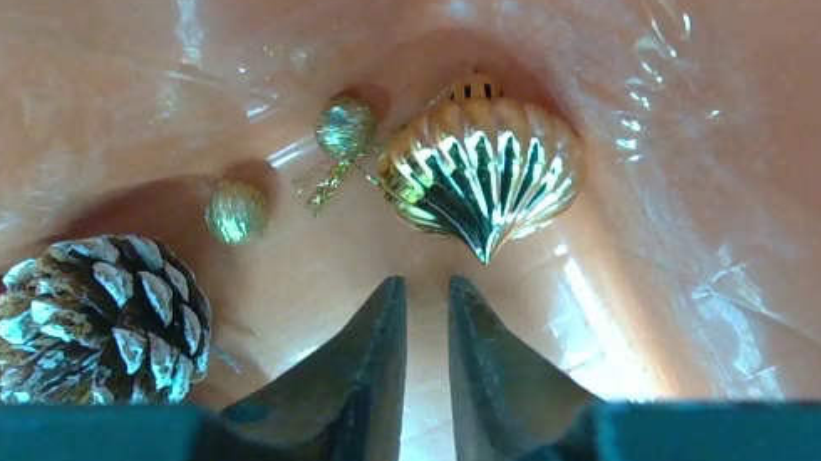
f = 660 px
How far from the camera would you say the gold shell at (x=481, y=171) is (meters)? 0.127 m.
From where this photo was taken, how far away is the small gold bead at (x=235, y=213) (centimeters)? 14.2 cm.
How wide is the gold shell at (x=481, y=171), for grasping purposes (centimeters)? 3.8 cm.
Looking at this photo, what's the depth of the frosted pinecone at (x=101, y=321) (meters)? 0.125 m.
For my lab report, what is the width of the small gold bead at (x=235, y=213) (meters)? 0.013 m.
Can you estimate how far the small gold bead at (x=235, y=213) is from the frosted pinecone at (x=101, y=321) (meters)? 0.034 m.
